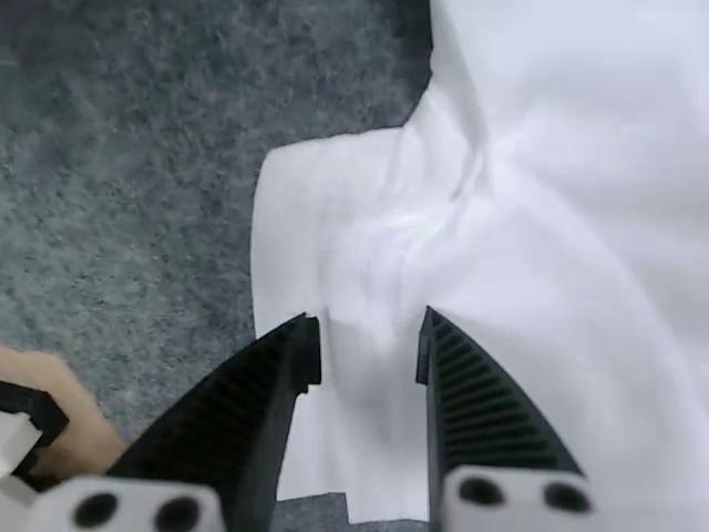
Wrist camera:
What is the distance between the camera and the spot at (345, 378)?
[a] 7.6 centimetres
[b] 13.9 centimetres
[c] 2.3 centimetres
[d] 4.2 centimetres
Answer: [b] 13.9 centimetres
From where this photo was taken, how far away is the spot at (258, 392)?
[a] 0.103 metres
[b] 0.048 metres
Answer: [a] 0.103 metres
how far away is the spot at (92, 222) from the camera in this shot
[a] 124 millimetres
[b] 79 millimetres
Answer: [a] 124 millimetres
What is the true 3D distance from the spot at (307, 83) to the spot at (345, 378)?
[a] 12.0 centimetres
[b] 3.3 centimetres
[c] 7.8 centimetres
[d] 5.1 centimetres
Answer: [c] 7.8 centimetres
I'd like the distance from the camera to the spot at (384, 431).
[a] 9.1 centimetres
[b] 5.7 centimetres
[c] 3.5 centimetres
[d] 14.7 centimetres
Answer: [d] 14.7 centimetres
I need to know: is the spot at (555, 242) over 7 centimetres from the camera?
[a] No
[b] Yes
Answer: [b] Yes
